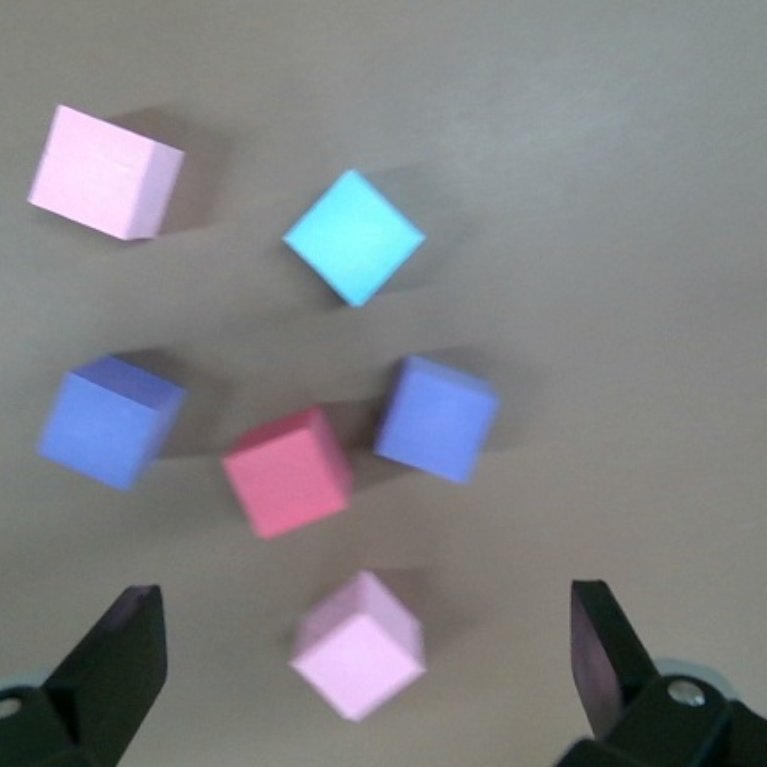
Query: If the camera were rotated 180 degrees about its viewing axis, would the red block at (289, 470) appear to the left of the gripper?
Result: no
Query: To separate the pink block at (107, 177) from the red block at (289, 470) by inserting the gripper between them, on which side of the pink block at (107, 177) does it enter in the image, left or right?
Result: right
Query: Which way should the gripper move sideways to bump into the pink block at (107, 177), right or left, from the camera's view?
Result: left
